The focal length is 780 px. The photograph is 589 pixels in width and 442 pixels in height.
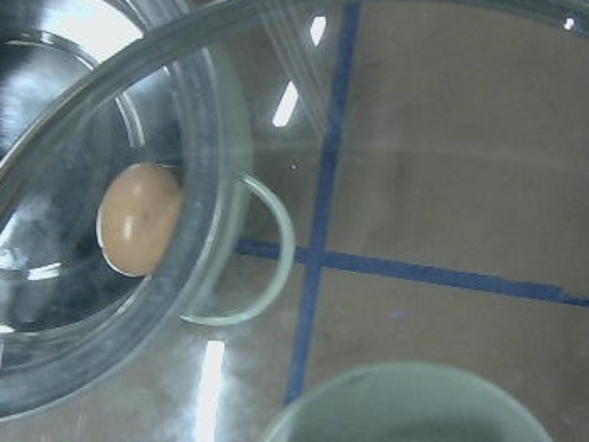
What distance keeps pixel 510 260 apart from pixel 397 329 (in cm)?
8.1

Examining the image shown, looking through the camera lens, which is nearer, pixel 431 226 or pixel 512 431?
pixel 512 431

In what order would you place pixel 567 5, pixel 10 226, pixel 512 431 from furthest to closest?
pixel 10 226 → pixel 567 5 → pixel 512 431

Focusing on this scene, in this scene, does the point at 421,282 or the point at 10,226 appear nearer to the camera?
the point at 10,226

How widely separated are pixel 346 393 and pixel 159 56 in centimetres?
9.9

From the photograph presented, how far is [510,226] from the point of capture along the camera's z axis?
469 millimetres

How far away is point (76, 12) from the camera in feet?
1.358

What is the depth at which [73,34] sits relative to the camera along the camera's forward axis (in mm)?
421

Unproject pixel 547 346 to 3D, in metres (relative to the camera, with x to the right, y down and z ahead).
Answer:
(0.157, 0.078, 0.474)

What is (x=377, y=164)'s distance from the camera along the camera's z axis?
46.9 centimetres

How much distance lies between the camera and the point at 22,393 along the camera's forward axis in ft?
1.172

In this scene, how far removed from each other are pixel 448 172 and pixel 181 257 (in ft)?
0.673

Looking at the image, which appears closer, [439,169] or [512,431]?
[512,431]

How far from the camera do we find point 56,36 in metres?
0.424

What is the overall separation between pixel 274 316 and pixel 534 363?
0.164 metres

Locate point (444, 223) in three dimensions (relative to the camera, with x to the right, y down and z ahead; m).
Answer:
(0.092, 0.002, 0.471)

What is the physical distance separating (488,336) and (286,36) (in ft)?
1.033

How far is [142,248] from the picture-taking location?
35.6cm

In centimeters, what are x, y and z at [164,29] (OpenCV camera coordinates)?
(-3.3, -4.8, 20.0)

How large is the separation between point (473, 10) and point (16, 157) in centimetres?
12.2

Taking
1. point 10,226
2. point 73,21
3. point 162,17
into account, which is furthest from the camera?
point 73,21

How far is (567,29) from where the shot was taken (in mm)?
190

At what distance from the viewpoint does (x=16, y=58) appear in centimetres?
42.9
